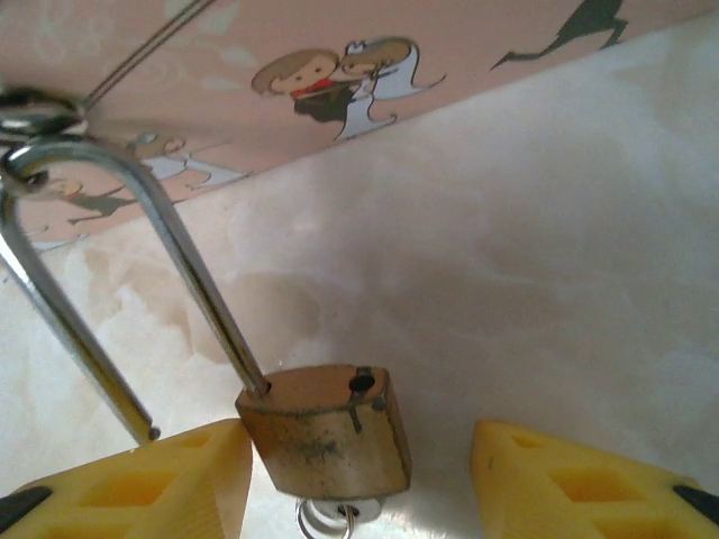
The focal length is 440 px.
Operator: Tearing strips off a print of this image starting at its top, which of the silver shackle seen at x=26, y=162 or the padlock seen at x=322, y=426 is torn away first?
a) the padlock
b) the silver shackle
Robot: b
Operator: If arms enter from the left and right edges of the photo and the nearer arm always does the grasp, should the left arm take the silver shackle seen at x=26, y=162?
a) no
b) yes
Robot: b
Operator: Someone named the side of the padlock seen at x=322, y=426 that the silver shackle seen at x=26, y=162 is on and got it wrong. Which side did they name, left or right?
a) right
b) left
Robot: a
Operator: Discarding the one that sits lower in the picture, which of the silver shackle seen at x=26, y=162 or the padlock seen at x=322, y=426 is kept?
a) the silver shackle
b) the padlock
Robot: a
